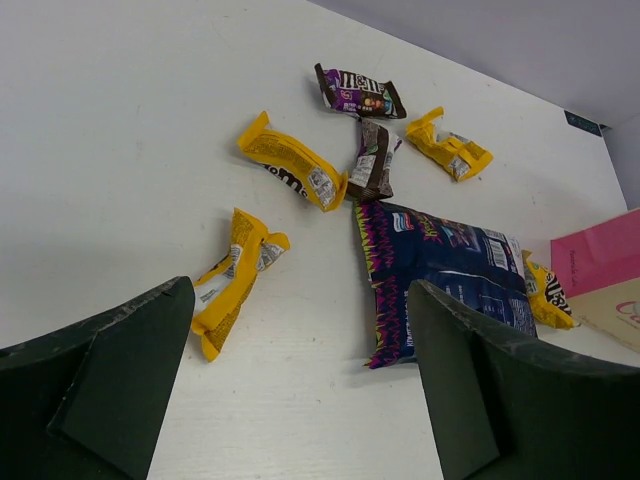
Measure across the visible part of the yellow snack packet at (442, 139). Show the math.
Physical size ≈ 11.0 cm
Opposite edges: (420, 118), (477, 173)
Size in the image = √((477 - 420)² + (173 - 118)²) = 79 px
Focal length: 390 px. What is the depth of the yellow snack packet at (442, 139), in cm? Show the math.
Depth = focal length · physical size / size in the image = 390 · 11.0 / 79 = 54.3 cm
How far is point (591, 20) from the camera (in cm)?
58.6
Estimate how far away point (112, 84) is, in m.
0.37
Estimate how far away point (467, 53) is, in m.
0.64
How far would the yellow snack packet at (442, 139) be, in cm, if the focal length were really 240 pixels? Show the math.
Depth = focal length · physical size / size in the image = 240 · 11.0 / 79 = 33.4 cm
